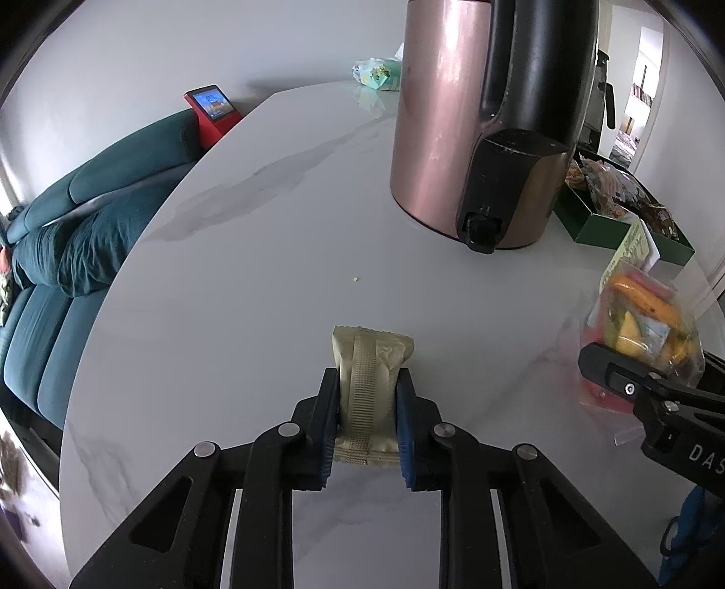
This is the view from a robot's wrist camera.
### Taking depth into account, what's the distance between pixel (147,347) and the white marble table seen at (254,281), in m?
0.082 metres

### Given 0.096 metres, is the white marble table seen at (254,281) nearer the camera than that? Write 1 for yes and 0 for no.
0

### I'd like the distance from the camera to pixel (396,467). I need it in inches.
3.9 inches

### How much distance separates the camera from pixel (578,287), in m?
0.162 metres

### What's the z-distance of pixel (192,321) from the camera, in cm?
14.3 centimetres

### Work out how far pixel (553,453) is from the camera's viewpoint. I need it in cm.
10.1 centimetres

